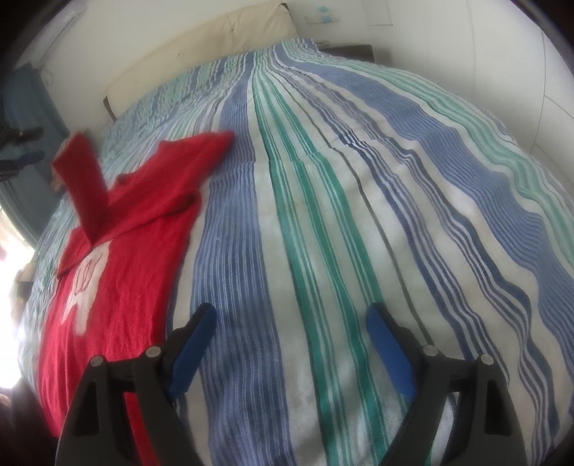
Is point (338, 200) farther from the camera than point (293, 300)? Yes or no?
Yes

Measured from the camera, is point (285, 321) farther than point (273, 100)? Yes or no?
No

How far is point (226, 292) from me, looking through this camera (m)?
0.124 m

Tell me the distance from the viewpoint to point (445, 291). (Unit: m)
0.089 m

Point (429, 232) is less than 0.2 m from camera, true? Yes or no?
Yes

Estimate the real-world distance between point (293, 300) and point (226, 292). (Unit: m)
0.041 m

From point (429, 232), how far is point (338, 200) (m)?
0.062 m

